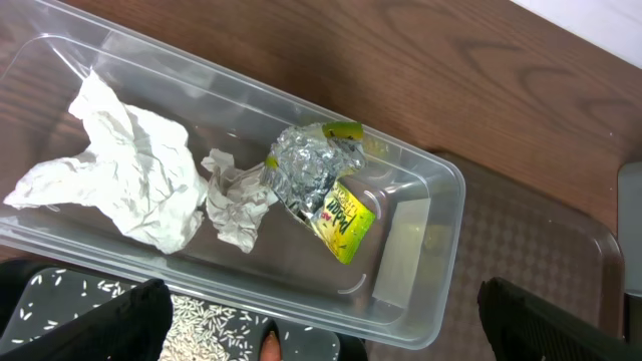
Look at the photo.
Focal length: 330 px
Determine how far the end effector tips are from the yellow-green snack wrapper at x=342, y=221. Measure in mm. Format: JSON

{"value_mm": 202}

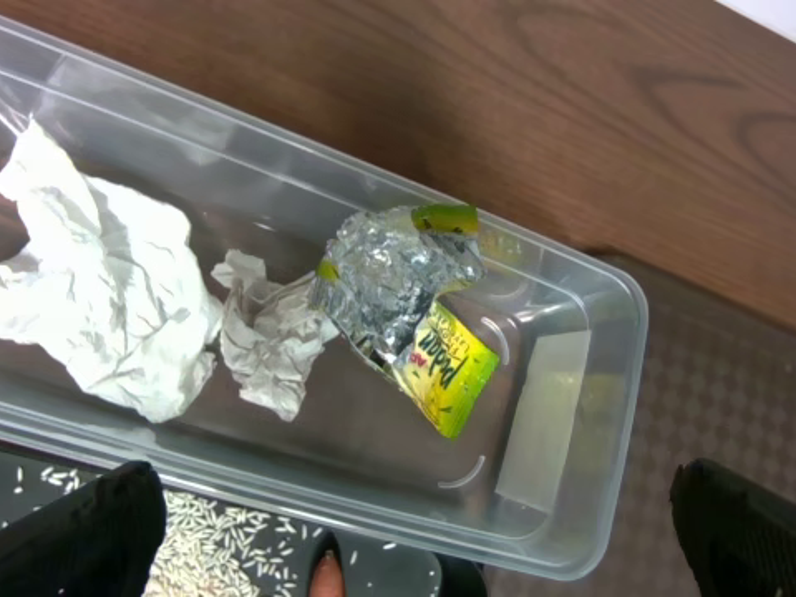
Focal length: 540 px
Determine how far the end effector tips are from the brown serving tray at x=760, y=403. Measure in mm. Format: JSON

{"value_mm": 367}

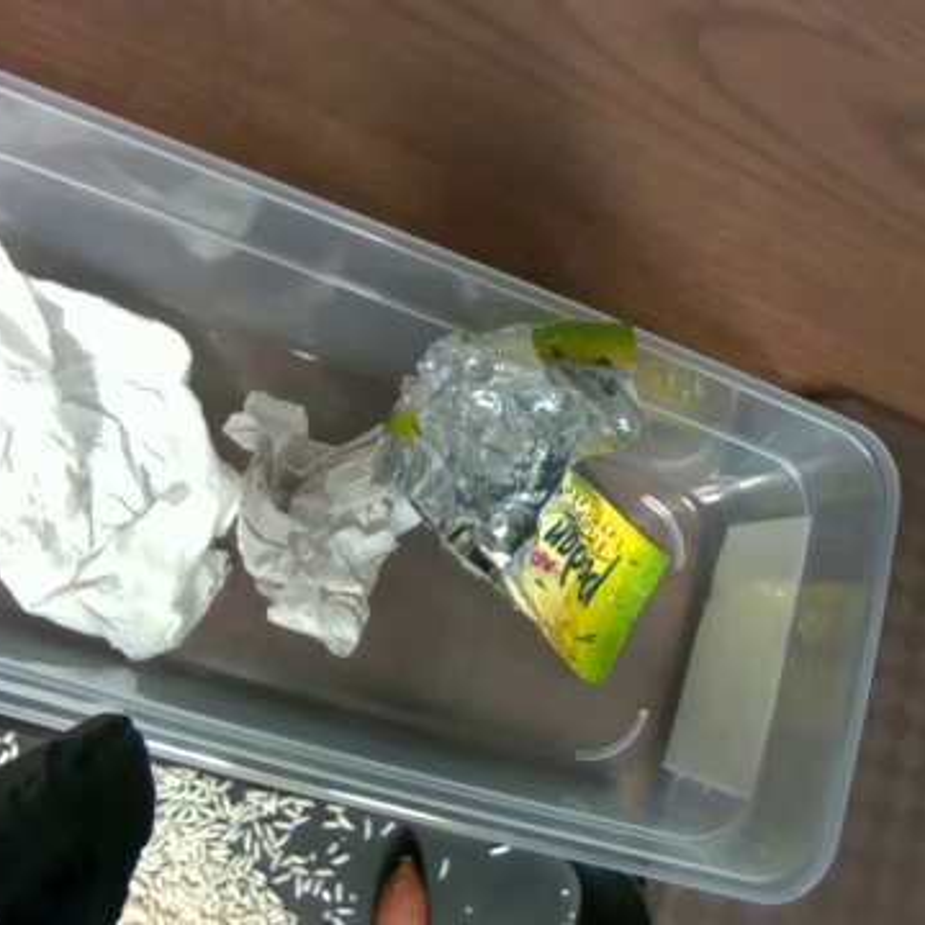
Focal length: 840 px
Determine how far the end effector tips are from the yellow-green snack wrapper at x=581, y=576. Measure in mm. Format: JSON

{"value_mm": 200}

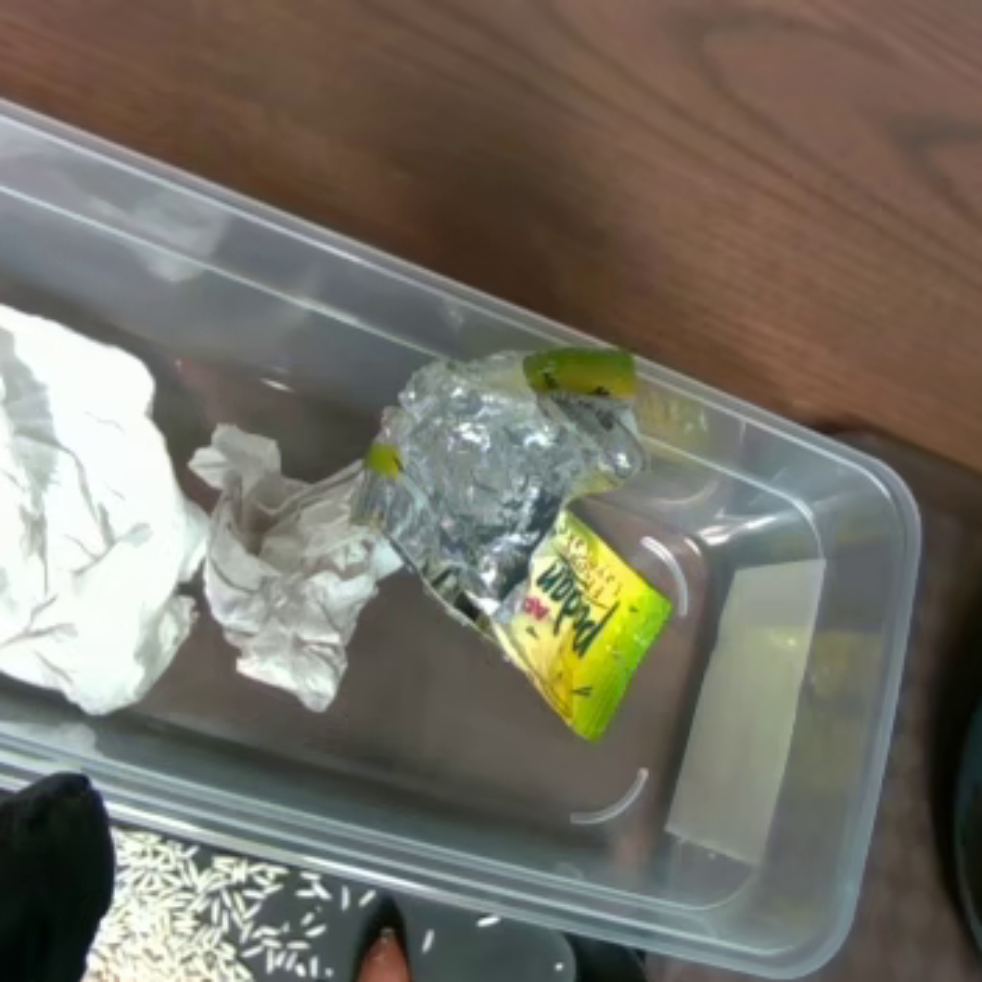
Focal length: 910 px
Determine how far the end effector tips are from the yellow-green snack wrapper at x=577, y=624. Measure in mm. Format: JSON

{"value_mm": 201}

